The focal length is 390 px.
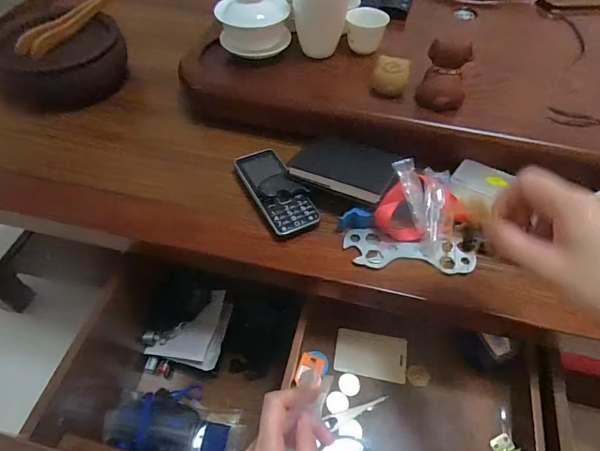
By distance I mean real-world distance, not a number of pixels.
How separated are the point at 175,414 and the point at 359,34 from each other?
54.1 cm

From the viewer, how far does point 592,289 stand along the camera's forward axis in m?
0.22

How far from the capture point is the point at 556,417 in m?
0.39

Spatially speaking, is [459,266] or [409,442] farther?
[409,442]

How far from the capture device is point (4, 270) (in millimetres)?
728

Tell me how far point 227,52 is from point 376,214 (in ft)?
0.99

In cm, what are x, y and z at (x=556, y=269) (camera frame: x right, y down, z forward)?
(15.1, 2.6, 23.0)

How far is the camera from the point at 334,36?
513mm

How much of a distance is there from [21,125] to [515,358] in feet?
2.39

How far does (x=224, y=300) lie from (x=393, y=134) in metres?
0.35

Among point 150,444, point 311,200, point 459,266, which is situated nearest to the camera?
point 459,266

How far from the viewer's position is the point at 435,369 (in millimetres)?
462

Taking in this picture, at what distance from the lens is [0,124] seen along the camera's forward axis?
566 millimetres

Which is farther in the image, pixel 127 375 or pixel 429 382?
pixel 127 375

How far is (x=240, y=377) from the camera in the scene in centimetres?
61.1

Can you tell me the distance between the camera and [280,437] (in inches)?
11.30

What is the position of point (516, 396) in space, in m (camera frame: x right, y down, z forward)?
(0.242, 0.191, 0.436)

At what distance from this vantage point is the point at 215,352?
1.875 ft

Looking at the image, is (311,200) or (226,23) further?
(226,23)

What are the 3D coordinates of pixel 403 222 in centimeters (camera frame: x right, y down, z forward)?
(11.0, -0.3, 41.0)

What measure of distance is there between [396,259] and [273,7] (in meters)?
0.35

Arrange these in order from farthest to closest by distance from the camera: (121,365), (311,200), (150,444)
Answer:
(121,365), (150,444), (311,200)

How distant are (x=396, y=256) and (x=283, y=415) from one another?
181 mm
